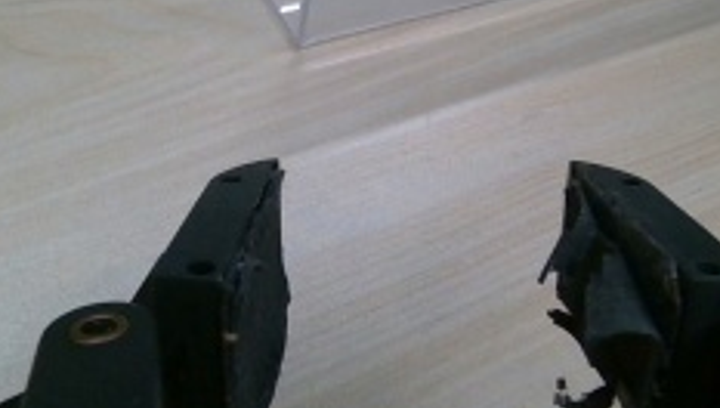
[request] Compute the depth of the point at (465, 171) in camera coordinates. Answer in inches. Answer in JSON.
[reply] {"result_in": 7.1}
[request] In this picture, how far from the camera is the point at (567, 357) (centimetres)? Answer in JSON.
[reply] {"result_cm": 15.7}
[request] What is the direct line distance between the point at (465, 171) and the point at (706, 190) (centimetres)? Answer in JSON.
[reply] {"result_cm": 7.4}
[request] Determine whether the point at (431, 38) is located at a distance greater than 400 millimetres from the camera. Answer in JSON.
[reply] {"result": false}
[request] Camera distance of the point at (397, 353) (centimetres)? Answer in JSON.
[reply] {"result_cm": 14.9}
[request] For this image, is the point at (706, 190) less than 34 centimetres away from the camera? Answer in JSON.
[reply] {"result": true}
